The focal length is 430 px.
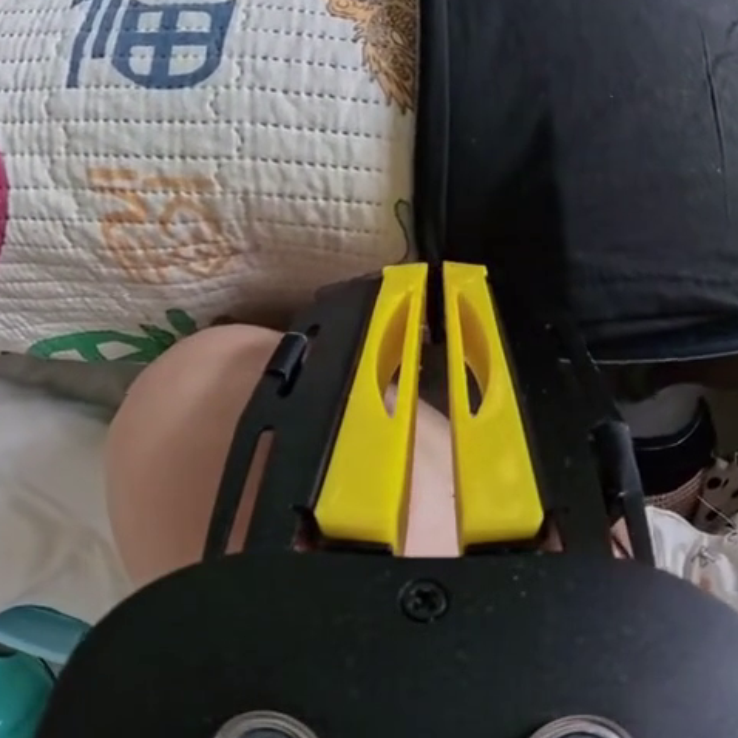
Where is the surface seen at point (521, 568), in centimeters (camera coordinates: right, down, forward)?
(1.9, 2.8, 5.5)

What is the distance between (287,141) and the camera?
0.616 ft

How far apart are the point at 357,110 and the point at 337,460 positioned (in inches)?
7.02

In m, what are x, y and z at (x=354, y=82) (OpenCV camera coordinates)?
(-0.011, -0.139, 0.183)

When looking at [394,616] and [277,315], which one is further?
[277,315]

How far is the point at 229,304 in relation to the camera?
0.921 feet

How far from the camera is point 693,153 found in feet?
0.676

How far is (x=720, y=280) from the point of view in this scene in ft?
0.702

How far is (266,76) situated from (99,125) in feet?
0.293

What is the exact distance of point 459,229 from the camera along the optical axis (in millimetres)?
196

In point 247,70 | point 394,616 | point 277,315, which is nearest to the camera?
point 394,616

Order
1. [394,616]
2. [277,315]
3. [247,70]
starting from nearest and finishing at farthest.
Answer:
[394,616] < [247,70] < [277,315]

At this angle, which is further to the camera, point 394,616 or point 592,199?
point 592,199

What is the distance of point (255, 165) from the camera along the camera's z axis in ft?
0.629

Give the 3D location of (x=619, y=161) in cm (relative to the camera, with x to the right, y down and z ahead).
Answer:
(14.3, -11.4, 20.0)

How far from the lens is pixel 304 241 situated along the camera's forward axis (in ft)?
0.740

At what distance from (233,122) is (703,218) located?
0.283 meters

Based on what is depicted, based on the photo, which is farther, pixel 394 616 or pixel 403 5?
pixel 403 5

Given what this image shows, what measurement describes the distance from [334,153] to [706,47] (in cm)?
30.6

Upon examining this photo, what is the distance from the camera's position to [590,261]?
203 millimetres

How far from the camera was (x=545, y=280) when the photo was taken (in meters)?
0.202

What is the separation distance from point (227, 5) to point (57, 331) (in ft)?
0.799

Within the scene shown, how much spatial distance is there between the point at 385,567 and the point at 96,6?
0.933 feet
